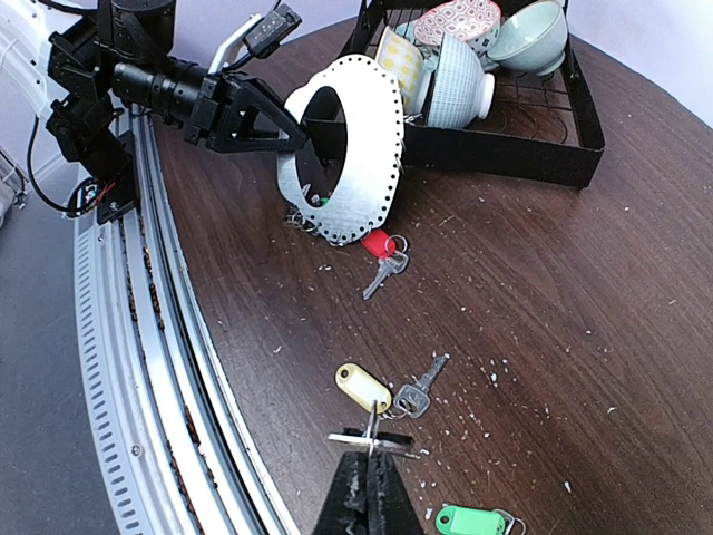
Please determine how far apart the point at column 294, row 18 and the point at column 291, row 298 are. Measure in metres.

The distance is about 0.244 m.

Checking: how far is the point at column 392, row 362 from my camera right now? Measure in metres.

Depth: 0.284 m.

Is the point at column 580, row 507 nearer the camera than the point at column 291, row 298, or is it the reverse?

The nearer one is the point at column 580, row 507.

